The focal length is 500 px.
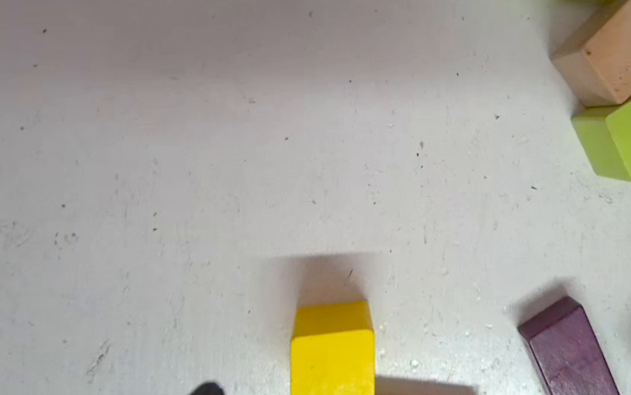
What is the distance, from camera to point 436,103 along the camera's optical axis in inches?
8.06

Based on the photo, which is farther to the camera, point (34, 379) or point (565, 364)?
point (34, 379)

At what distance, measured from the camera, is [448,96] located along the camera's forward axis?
20.4 cm

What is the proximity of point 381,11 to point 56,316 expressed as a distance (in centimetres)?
16.2

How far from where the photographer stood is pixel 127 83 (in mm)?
208

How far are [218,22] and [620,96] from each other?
0.531ft

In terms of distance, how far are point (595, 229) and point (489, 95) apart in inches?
3.04

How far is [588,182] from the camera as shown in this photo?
0.677 feet

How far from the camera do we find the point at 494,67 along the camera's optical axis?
202 millimetres

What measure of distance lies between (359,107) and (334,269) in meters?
0.063

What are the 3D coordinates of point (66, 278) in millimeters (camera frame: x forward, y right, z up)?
(218, -86, -25)

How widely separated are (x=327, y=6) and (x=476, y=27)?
0.208ft

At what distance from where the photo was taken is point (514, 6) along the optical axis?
0.650 feet

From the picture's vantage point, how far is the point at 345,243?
213mm

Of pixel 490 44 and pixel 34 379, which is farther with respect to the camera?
pixel 34 379

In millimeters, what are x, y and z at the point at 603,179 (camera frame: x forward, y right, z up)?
(206, 132, 7)

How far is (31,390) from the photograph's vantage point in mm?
223

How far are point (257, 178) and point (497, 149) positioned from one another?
0.101m

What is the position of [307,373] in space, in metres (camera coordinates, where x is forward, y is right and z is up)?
(0.189, 0.000, -0.057)

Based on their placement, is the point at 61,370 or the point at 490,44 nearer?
the point at 490,44

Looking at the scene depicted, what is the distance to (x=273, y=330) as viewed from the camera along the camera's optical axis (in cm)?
21.9
